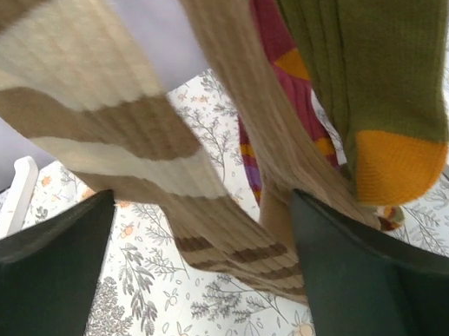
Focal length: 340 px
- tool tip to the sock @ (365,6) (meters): 0.097
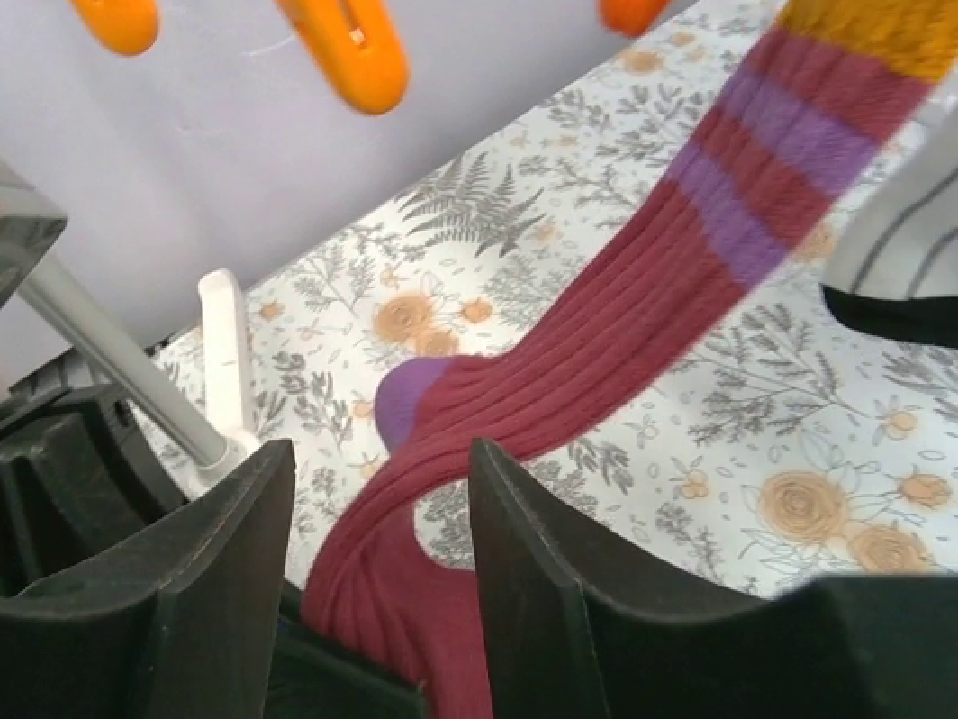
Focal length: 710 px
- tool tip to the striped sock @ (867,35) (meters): 0.113
